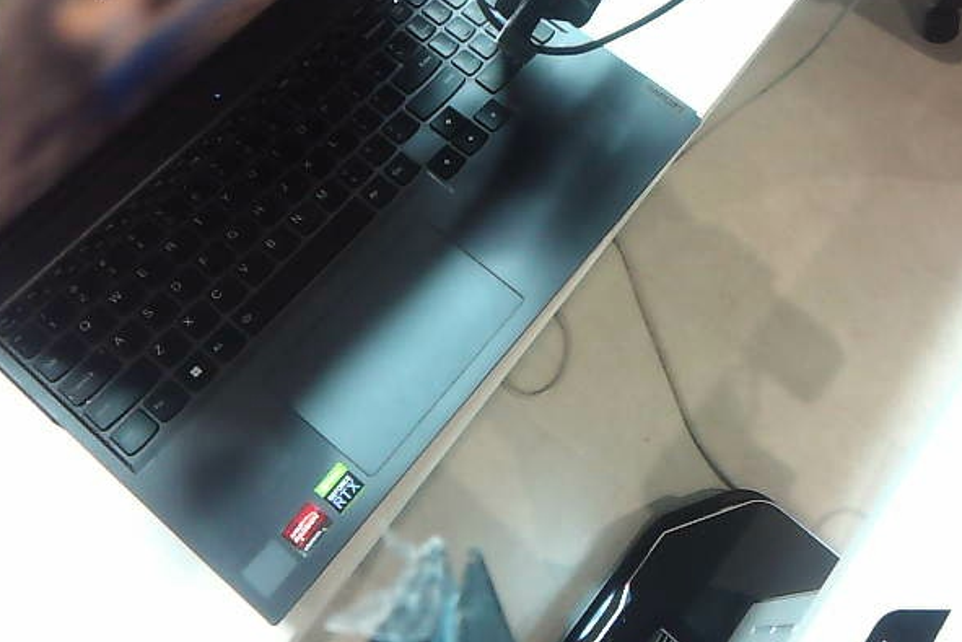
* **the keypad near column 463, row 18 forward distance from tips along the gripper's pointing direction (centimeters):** 41.6
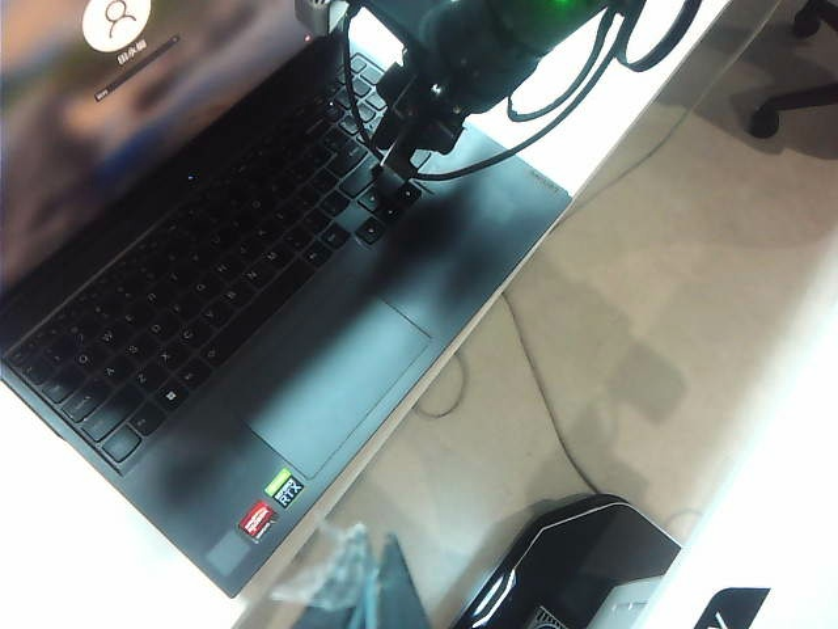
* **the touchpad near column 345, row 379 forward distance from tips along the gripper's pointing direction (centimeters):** 25.6
